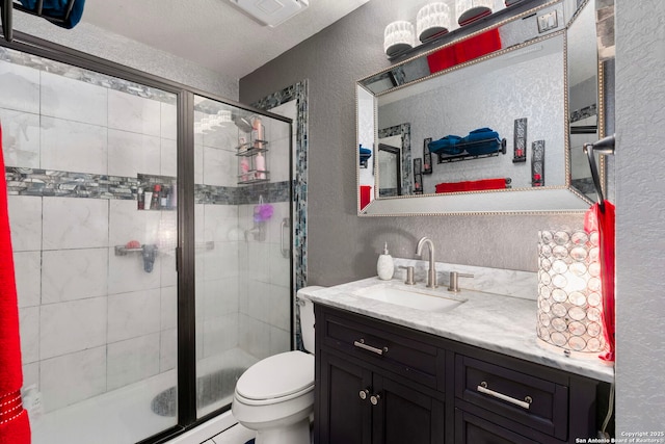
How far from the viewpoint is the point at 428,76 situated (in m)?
1.51

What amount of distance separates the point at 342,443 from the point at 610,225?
115 centimetres

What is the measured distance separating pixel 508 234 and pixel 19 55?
7.30 feet

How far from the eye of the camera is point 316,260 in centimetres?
209

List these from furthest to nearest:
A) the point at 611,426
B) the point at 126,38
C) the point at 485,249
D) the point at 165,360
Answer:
1. the point at 126,38
2. the point at 165,360
3. the point at 485,249
4. the point at 611,426

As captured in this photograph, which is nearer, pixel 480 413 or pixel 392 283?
pixel 480 413

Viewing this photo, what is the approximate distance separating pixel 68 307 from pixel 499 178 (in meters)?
2.17

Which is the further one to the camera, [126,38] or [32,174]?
[126,38]

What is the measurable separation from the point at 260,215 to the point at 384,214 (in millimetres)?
933

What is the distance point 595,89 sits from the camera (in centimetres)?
106

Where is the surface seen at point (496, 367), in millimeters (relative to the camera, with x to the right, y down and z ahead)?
(435, 387, 817)

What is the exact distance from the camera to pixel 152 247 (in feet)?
5.57

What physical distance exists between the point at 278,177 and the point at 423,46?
4.01 ft

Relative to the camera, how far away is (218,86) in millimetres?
2613

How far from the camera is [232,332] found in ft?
6.62

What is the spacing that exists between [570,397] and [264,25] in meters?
2.28

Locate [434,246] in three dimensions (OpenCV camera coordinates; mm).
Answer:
(503, 123, 1511)

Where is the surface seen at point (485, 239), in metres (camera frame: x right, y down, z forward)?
(0.68, 0.08, 1.36)

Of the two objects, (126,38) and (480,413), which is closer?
(480,413)

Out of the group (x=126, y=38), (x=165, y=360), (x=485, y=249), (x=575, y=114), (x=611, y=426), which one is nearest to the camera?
(x=611, y=426)

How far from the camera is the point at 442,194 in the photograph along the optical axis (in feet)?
4.80

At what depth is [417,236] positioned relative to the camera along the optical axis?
5.19 ft

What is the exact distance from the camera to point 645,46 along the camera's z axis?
396 mm
